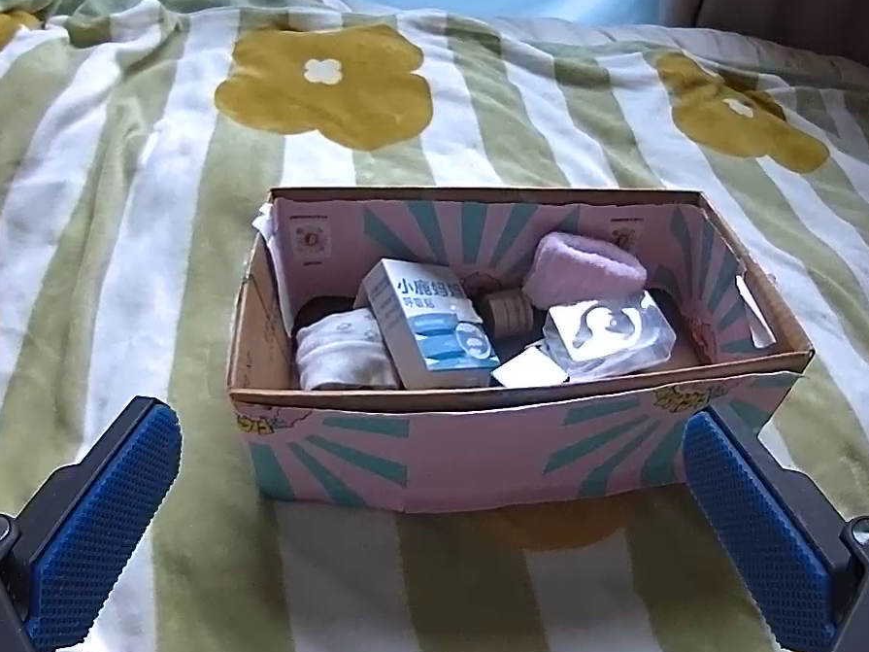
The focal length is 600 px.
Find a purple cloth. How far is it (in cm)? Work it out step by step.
Location: (587, 262)
Edges: (580, 235), (586, 301)
Span in the image = √((586 − 580)² + (301 − 235)²) = 66 px
Actual span ≈ 4.5 cm
Depth = focal length × actual span ÷ span in the image = 600 × 4.5 ÷ 66 = 40.9 cm
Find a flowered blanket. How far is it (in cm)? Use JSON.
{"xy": [44, 223], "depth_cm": 40.2}
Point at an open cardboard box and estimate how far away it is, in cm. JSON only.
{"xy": [512, 447], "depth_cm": 27.9}
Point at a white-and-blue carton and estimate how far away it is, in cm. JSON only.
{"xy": [433, 326], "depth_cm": 35.5}
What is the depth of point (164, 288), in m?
0.40
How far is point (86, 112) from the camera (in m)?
0.48
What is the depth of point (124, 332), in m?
0.37
